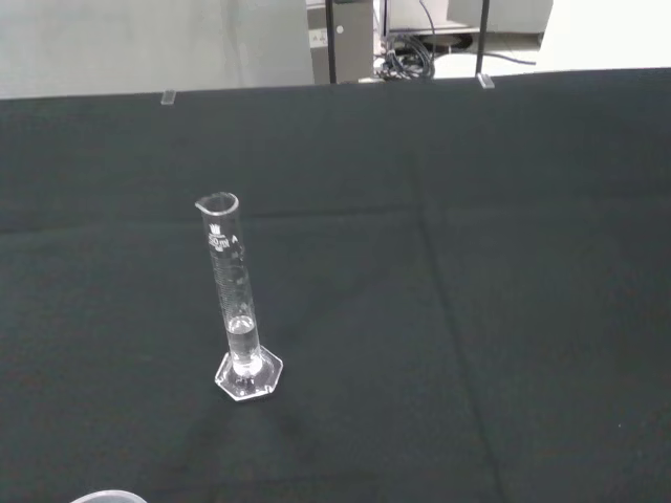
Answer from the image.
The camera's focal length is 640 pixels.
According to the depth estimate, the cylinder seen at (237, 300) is 20.2 inches from the camera.
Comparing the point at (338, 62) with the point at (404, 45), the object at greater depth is the point at (404, 45).
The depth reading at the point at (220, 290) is 20.0 inches.
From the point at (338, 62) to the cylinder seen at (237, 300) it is 66.9 inches.
